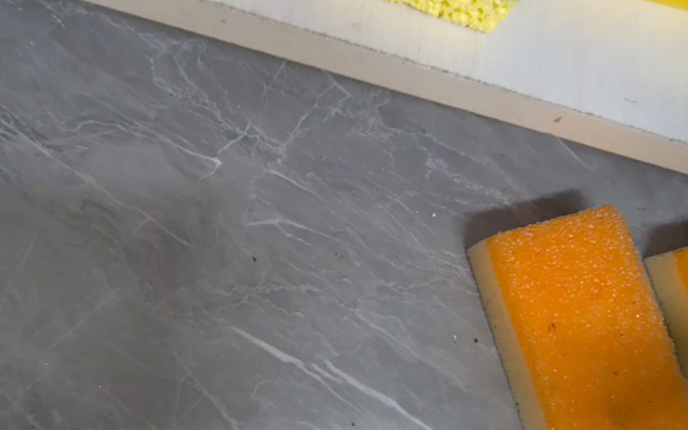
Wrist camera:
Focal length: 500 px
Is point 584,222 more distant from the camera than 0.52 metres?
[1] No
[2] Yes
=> [1] No
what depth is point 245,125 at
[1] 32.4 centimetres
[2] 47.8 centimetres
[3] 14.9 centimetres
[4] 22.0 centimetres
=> [4] 22.0 centimetres
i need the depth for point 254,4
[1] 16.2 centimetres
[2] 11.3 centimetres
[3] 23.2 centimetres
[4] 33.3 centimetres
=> [1] 16.2 centimetres
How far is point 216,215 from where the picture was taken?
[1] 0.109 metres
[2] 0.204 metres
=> [2] 0.204 metres
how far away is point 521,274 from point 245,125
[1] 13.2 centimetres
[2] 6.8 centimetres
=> [1] 13.2 centimetres
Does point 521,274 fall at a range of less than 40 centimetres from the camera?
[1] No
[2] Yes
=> [2] Yes
